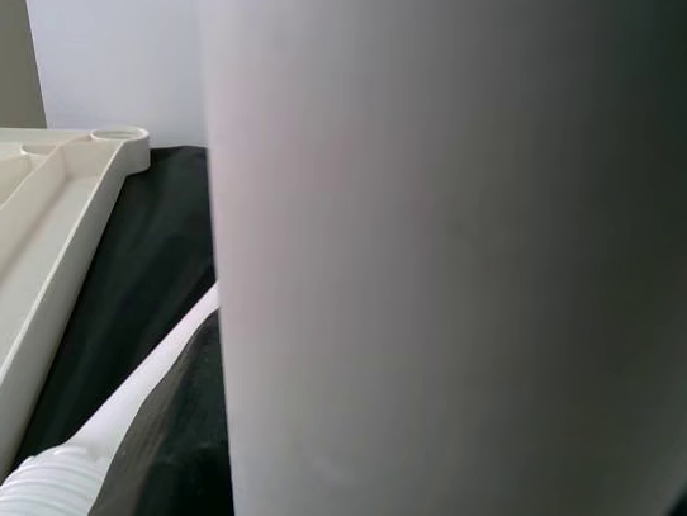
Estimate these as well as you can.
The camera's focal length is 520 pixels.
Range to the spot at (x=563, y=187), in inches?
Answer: About 1.9 inches.
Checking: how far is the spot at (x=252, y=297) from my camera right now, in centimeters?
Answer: About 6.2 centimeters.
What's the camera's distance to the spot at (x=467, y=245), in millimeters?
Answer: About 52 millimeters.
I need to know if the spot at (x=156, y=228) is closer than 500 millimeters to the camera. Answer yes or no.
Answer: Yes.
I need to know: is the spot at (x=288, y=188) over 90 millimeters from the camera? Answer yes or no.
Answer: No.
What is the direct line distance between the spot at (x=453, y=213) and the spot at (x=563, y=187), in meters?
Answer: About 0.010 meters.
